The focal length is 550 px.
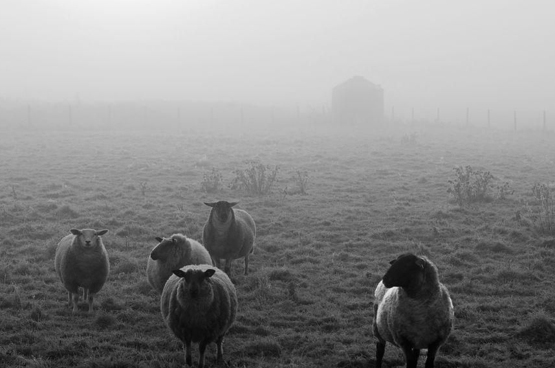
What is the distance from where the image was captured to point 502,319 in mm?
8362

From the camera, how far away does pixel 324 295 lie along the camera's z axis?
31.5 feet

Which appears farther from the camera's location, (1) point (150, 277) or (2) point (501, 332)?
(1) point (150, 277)

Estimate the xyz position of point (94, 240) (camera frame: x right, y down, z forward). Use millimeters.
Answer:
(-3103, 948, 9360)

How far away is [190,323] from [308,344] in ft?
5.53

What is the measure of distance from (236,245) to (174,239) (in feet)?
6.25

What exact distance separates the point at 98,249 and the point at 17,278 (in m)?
1.89

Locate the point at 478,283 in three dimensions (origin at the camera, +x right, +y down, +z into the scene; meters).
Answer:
(3.63, 1.79, 9.98)

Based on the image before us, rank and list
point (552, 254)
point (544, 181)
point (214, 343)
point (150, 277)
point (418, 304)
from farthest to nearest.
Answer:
point (544, 181)
point (552, 254)
point (150, 277)
point (214, 343)
point (418, 304)

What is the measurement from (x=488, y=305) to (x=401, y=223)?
5606 millimetres

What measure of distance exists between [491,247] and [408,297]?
6.60 meters

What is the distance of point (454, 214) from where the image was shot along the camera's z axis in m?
15.1

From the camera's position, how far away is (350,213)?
51.9 feet

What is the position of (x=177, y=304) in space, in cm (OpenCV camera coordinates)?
(-130, 157, 718)

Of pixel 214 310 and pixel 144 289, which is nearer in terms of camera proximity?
pixel 214 310

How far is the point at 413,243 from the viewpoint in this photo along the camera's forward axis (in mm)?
12475

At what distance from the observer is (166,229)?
1378 cm

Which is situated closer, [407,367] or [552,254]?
[407,367]

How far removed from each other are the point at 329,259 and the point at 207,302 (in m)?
4.91

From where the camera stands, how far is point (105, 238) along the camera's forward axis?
12808mm

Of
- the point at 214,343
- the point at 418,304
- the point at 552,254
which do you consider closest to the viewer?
the point at 418,304

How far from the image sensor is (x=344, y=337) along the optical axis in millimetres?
7769

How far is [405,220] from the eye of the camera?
14754 millimetres
